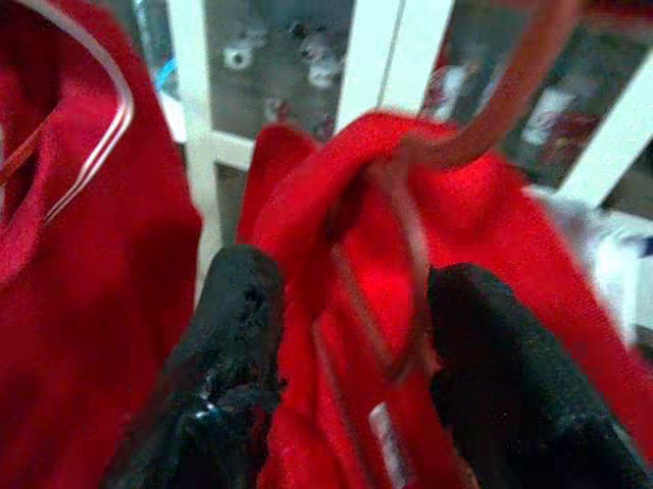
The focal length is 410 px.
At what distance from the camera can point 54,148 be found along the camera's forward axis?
24.9 centimetres

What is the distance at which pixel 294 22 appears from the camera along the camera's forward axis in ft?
2.108

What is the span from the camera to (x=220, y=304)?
0.233 feet

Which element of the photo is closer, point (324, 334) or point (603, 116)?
point (324, 334)

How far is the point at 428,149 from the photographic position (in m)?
0.106

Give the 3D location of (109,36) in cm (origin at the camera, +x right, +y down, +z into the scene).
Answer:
(-14.5, -13.6, 27.4)

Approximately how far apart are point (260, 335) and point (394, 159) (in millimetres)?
72

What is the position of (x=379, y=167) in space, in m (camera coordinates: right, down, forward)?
(0.016, -0.022, 0.127)

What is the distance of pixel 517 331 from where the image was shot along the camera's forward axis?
68 mm

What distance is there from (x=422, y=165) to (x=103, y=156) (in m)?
0.252

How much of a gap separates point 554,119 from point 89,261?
0.608 m

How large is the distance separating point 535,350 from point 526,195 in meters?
0.068

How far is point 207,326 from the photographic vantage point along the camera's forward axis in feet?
0.219

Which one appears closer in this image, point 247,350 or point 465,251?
point 247,350

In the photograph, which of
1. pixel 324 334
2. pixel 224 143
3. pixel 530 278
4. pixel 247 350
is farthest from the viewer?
pixel 224 143

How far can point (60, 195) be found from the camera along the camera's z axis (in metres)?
0.261

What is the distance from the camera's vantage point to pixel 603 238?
146 mm

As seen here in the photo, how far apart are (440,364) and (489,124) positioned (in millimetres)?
55

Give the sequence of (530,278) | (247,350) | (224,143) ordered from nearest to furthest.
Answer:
1. (247,350)
2. (530,278)
3. (224,143)

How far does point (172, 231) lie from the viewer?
43.4cm

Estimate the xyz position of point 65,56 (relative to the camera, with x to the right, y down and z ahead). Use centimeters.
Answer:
(-15.6, -10.9, 24.5)

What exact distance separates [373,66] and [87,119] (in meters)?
0.409

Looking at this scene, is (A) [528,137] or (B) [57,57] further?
(A) [528,137]
